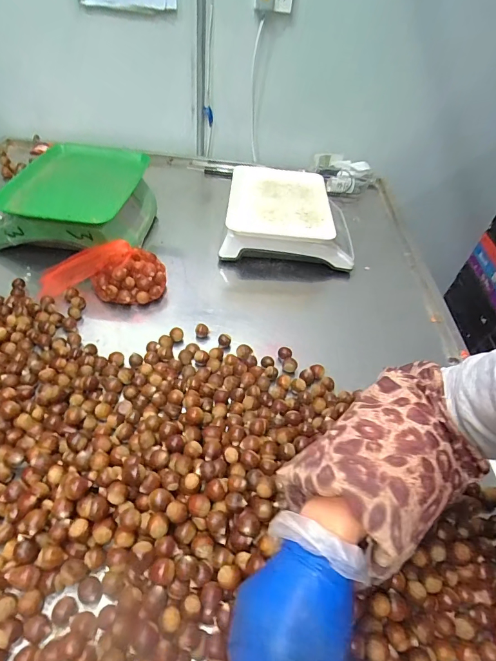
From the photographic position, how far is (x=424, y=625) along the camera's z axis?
37.5 centimetres

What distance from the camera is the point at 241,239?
0.74 m

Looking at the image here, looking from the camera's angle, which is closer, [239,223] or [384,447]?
[384,447]

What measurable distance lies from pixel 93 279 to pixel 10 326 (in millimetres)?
149

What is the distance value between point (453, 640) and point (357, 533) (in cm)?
21.2

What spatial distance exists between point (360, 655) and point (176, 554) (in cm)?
18.6

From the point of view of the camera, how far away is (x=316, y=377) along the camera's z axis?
59.1 centimetres

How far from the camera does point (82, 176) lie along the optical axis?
736mm

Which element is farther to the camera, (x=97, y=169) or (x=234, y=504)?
(x=97, y=169)

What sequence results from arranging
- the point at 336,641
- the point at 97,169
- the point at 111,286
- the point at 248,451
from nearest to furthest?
the point at 336,641, the point at 248,451, the point at 111,286, the point at 97,169

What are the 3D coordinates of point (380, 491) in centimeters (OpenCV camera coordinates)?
(9.9, 12.0, 28.8)

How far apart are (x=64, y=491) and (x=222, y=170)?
0.90 m

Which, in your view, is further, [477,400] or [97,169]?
[97,169]

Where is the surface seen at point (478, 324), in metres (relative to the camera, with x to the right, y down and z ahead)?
(0.705, -0.019, 1.173)

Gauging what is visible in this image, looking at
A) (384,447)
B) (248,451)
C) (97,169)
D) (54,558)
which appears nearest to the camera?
(384,447)

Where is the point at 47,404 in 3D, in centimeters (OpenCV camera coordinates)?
(-26.3, 9.8, 50.6)

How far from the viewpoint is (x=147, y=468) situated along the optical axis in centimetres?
44.3

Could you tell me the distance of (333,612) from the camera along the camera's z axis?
0.25m

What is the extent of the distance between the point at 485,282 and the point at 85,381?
1.16m

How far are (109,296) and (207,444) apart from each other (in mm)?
334

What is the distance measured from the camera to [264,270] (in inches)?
31.55

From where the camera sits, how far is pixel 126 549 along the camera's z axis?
1.279 ft

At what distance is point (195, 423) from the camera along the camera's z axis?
0.50 meters
